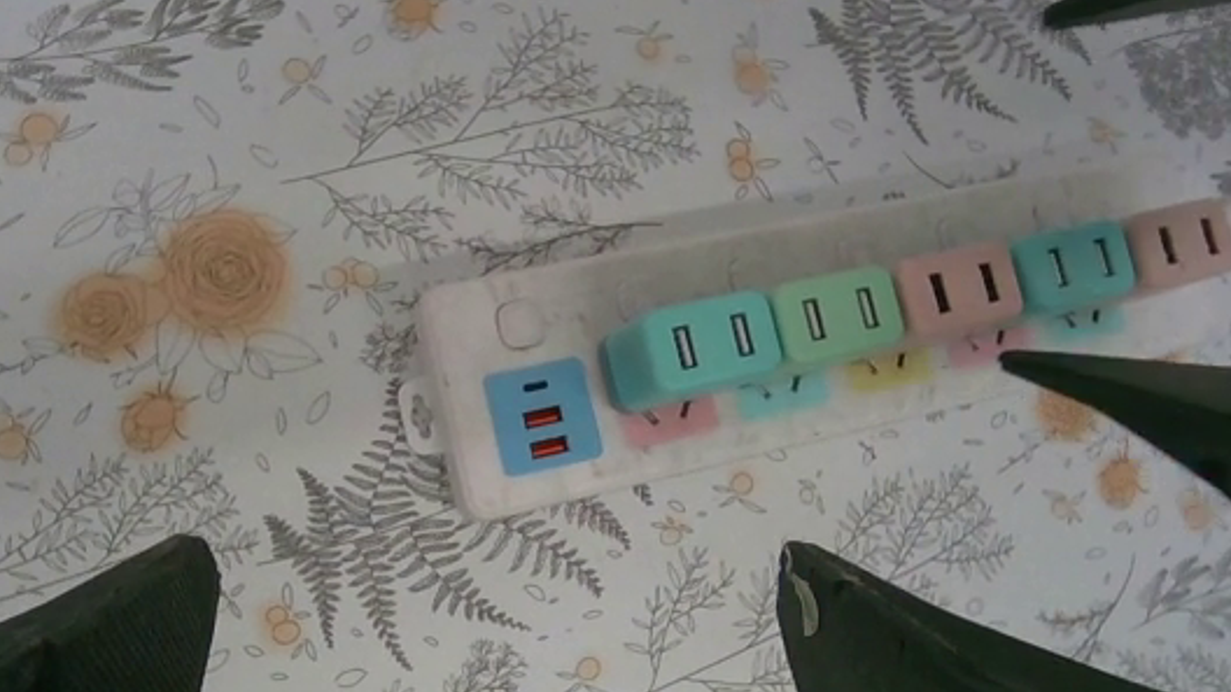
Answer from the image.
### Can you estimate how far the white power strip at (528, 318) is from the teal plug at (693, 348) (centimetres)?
6.2 cm

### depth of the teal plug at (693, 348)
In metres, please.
0.259 m

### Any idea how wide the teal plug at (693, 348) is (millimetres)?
26 mm

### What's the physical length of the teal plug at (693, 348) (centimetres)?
5.3 cm

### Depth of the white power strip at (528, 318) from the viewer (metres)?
0.299 m

